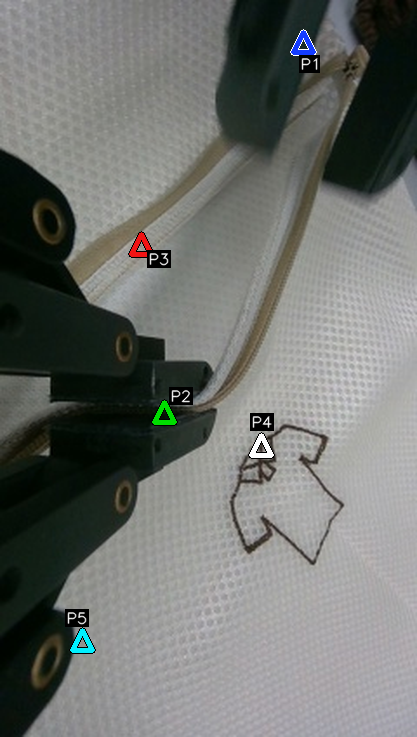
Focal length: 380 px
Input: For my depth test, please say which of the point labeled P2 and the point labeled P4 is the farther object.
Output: the point labeled P4
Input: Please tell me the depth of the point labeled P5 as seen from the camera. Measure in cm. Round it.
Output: 12 cm
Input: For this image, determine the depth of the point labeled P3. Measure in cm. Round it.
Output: 13 cm
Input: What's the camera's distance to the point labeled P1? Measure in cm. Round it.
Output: 8 cm
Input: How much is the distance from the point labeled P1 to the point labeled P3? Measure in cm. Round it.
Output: 8 cm
